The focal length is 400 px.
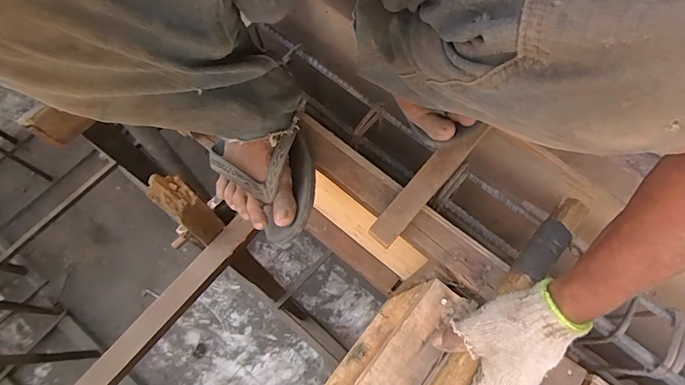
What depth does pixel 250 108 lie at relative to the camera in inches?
15.92

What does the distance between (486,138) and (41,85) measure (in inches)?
19.48

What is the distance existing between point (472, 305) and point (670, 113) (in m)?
0.314

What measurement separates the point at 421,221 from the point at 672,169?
0.816 feet

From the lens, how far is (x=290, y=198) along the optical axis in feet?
1.538

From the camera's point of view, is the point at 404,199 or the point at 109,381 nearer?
the point at 404,199

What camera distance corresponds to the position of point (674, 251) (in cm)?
29.5

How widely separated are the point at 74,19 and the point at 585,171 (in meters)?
0.543

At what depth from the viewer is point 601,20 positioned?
176 mm

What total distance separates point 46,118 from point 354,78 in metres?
0.819

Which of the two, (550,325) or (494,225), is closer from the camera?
(550,325)

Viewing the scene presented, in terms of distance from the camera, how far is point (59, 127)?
3.493ft

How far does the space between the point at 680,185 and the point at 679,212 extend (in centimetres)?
1.9

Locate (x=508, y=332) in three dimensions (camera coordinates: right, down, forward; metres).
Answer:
(0.147, 0.124, 0.355)

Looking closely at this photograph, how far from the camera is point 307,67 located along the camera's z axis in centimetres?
65.4

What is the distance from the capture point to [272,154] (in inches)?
17.93

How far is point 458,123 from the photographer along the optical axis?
489mm

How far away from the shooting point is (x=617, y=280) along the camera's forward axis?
31.8 centimetres

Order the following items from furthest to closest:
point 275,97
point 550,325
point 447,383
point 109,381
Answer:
point 109,381
point 275,97
point 447,383
point 550,325

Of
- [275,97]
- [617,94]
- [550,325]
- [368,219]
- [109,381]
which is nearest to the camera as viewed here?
[617,94]

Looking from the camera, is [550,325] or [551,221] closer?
[550,325]

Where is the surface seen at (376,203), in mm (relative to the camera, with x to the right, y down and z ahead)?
(42, 13, 498)

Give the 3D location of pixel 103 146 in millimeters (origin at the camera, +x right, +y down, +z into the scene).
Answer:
(-793, -154, 1331)
